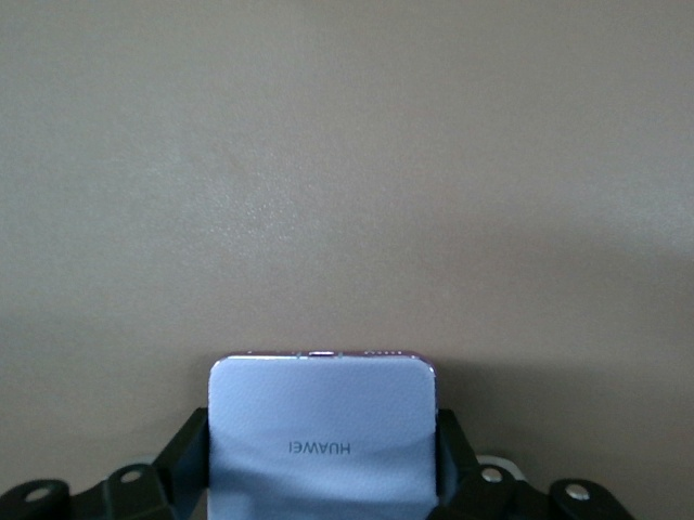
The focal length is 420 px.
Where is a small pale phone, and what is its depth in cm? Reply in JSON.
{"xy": [323, 436], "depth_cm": 12.9}
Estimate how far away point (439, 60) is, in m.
0.160
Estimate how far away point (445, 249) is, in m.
0.156
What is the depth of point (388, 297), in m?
0.154
